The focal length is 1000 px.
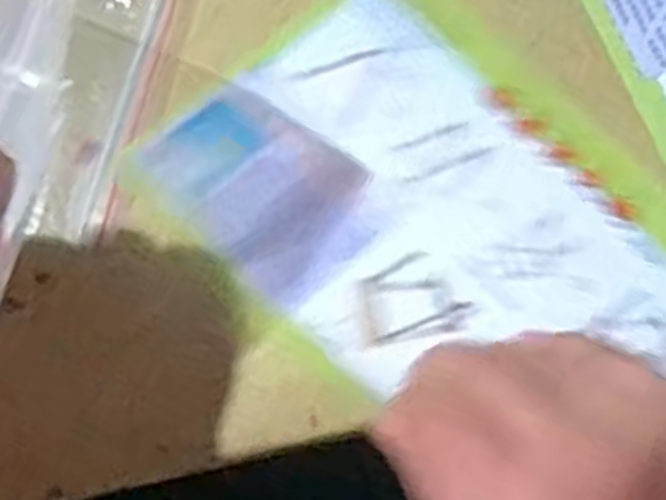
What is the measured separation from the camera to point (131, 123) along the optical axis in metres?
0.38

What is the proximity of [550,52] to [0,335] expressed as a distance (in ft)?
0.74

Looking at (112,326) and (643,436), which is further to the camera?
(112,326)

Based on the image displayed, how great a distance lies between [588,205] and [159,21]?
17.9cm

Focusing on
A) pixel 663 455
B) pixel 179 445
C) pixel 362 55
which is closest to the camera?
pixel 663 455

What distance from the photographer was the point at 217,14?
0.40m

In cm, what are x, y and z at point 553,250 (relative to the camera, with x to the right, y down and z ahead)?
(7.9, 0.0, 35.2)

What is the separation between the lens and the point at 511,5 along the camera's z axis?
1.270 feet

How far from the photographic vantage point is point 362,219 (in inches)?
14.32

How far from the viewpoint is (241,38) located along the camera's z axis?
39.3 cm

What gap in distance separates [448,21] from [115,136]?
133mm

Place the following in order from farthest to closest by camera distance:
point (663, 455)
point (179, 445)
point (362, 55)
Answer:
point (362, 55) → point (179, 445) → point (663, 455)

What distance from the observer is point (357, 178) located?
36.9 centimetres

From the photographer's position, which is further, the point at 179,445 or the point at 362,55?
the point at 362,55

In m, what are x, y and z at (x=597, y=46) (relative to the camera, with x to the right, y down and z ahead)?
(0.101, -0.078, 0.377)

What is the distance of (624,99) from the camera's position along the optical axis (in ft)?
1.21

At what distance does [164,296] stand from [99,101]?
0.270 feet

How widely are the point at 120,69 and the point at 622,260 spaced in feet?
0.66

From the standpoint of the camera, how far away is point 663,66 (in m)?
0.37

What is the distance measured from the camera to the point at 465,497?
0.25m

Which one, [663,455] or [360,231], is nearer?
[663,455]

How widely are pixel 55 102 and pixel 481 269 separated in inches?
6.73

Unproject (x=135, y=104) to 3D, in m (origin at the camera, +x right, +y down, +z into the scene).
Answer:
(-0.073, -0.054, 0.387)
